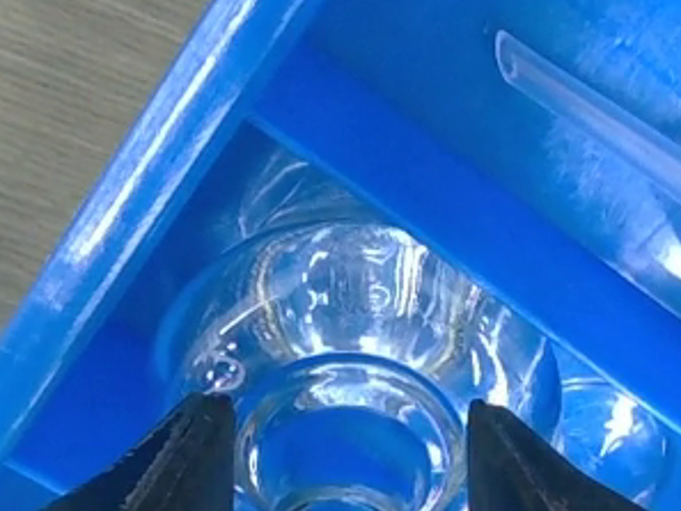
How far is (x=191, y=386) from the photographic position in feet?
0.52

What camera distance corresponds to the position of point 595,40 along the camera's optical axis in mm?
184

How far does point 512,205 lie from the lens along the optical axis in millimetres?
192

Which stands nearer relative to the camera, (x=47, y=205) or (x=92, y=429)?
(x=92, y=429)

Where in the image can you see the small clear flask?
(349,312)

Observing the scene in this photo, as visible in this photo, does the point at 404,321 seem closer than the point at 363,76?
Yes

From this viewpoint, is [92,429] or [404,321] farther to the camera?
[92,429]

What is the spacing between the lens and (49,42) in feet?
0.64

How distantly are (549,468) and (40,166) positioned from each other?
14.5 cm

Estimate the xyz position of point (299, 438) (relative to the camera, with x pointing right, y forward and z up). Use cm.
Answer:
(-0.7, 14.6, -3.0)

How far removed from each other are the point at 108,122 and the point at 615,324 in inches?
4.62

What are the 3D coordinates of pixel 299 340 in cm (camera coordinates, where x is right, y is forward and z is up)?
(-0.7, 15.4, -1.5)

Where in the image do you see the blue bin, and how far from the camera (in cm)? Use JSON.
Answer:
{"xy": [179, 74], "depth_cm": 11.1}

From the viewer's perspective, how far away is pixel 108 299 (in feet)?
0.40

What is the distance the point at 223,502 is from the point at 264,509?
0.02 m

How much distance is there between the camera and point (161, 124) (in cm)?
11.2

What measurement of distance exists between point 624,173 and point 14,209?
0.14 metres

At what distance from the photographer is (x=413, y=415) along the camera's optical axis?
148 mm

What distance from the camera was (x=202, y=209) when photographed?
0.20 metres
